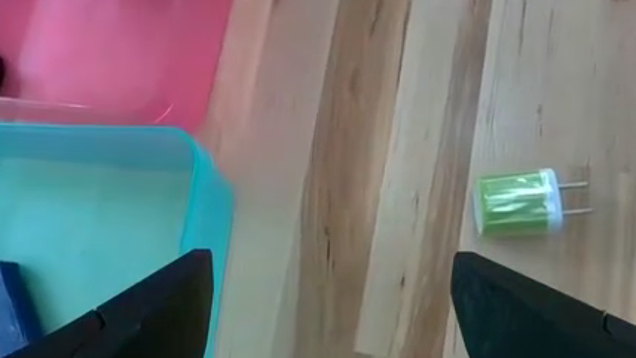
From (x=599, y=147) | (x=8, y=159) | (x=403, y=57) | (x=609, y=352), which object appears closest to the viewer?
(x=609, y=352)

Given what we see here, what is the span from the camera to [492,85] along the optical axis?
272 millimetres

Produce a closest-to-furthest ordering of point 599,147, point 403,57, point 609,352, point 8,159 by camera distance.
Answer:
point 609,352
point 599,147
point 403,57
point 8,159

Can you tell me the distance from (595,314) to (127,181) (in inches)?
11.21

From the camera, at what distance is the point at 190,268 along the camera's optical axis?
0.303 feet

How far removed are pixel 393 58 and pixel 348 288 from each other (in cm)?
13.6

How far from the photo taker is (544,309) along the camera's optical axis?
77mm

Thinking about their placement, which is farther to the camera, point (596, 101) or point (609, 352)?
point (596, 101)

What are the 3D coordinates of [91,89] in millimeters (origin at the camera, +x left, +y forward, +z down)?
(159, 330, -62)

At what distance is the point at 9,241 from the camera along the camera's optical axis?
12.34 inches

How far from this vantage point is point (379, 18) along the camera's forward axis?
29.6 cm

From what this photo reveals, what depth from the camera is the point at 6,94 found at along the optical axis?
0.34 meters

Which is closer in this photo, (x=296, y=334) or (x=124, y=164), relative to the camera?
(x=296, y=334)

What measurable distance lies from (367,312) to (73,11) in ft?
0.99

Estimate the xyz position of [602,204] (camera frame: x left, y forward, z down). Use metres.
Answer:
(-0.141, 0.246, 0.013)

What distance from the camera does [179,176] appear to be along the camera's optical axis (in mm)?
299

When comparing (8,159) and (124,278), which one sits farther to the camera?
(8,159)

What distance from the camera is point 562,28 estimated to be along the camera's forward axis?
27.1cm

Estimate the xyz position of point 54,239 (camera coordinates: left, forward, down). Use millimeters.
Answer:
(176, 307, 40)

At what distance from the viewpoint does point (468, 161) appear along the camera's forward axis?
0.869 ft

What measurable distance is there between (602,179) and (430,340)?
0.12 meters

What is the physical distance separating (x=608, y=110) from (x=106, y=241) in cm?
29.7

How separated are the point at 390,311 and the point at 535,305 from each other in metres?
0.18
